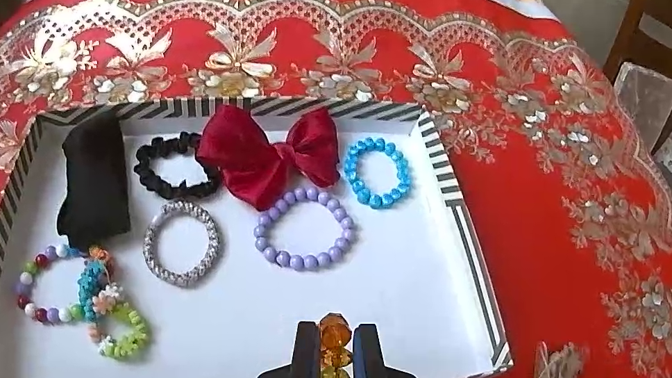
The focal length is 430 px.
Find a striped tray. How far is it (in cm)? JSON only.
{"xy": [414, 275], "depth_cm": 30.3}
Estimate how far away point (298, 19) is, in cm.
40.7
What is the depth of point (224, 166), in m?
0.299
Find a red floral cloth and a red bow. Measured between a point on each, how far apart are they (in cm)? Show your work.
Red floral cloth: at (575, 219), depth: about 36.8 cm
Red bow: at (255, 165), depth: about 30.4 cm
Gap in the image plane: about 29.3 cm
Depth gap = 36.8 - 30.4 = 6.4 cm
Distance = sqrt(gap in the image plane^2 + depth gap^2) = sqrt(29.3^2 + 6.4^2) = 30.0 cm
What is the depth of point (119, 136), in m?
0.303
